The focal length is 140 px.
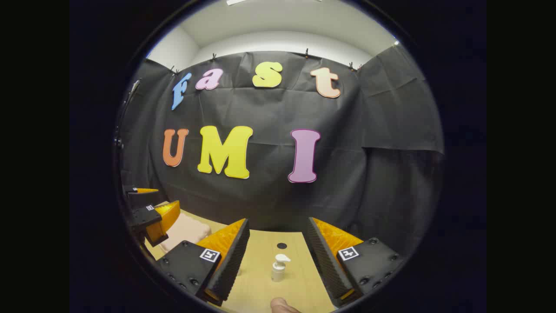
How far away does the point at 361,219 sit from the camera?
0.79 meters

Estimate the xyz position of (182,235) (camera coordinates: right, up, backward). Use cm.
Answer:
(-46.6, -36.9, -50.6)

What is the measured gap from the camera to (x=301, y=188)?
795 millimetres

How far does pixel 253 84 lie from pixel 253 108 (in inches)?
7.74

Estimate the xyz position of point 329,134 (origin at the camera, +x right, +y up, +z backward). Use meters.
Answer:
(0.293, 0.226, -0.755)

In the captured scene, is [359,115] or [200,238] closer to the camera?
[200,238]

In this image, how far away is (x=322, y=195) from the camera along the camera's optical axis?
80.7 cm

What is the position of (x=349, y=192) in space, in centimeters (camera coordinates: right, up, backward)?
(45.0, -16.1, -80.3)

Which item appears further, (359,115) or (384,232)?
(359,115)

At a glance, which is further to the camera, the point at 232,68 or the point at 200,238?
the point at 232,68

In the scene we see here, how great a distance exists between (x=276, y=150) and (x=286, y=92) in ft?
1.31

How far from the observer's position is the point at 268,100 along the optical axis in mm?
734

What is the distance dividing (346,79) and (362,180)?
31.14 inches

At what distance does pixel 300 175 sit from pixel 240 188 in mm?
348

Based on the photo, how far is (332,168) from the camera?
0.79m

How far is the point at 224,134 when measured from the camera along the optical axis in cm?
76.1

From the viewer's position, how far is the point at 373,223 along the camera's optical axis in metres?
0.68

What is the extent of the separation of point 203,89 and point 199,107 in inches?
5.98

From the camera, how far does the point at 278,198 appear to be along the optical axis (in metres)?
0.80

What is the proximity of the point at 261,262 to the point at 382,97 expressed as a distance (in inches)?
47.59

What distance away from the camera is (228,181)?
79.3 cm
